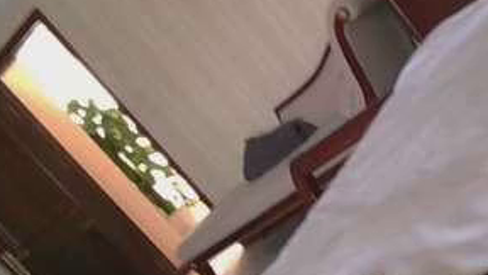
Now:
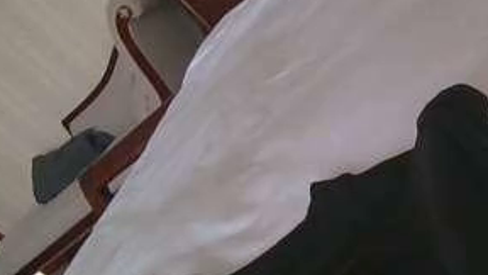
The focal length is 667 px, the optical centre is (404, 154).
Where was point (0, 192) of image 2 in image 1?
[215, 166]
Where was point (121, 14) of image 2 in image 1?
[339, 15]
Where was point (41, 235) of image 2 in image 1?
[246, 209]
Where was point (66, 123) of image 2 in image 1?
[278, 110]
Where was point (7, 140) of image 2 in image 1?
[228, 120]
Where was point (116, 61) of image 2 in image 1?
[327, 58]
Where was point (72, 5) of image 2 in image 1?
[296, 4]
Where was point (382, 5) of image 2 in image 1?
out of view
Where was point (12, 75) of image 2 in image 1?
[239, 63]
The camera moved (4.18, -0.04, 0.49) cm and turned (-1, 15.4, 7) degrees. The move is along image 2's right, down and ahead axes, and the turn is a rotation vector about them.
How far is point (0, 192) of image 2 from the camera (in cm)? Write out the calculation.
Same point in image 1: (215, 166)
Lens distortion: small
With the camera's turn undone = (215, 166) rotated by (1, -15.4, -7) degrees = (3, 193)
Parallax in x = 3 − 0 = 3 px, too small to triangulate
Estimated depth ≈ 371.9 cm
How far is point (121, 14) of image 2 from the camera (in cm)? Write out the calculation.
Same point in image 1: (339, 15)
Lens distortion: small
With the camera's turn undone = (339, 15) rotated by (1, -15.4, -7) degrees = (129, 14)
Parallax in x = 129 − 121 = 8 px, too small to triangulate
Estimated depth ≈ 263.7 cm
